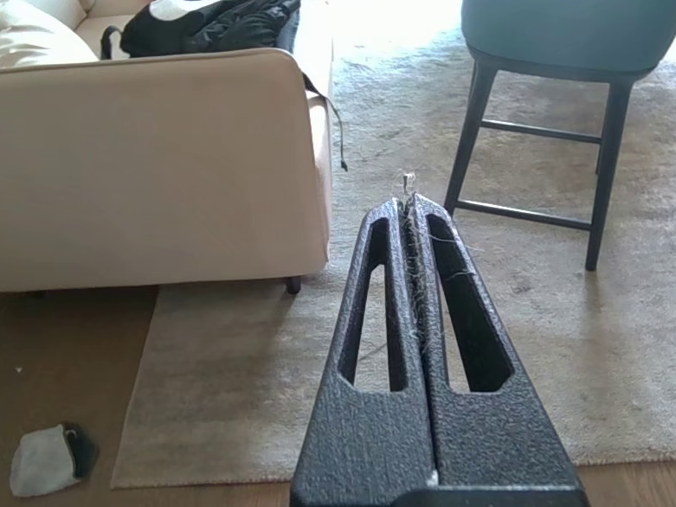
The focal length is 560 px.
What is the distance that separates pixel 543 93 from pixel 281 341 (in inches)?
47.46

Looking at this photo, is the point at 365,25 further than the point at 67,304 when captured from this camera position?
Yes

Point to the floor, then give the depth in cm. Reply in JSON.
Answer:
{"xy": [22, 375], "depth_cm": 129.4}

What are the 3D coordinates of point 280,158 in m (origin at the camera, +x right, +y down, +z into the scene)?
(-0.099, -0.165, 0.970)

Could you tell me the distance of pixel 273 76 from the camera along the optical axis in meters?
0.850

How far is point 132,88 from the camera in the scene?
86.0 centimetres

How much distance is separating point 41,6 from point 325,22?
0.665 m

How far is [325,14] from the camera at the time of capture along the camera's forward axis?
1.401 metres

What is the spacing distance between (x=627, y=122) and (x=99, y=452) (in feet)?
5.516

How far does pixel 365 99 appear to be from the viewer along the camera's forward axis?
1.853 m

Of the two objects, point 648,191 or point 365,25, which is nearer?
point 648,191

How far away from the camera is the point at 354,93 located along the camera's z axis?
6.165 ft

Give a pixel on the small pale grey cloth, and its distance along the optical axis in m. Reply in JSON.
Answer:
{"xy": [42, 461], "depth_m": 1.121}

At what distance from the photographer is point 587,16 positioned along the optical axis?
0.902m

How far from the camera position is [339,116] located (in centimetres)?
179.1

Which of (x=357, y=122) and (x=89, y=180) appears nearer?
(x=89, y=180)

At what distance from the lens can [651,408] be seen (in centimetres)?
110.9

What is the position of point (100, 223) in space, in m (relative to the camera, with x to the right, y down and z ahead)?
(-0.455, -0.059, 1.090)

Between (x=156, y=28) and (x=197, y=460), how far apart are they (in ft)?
2.980
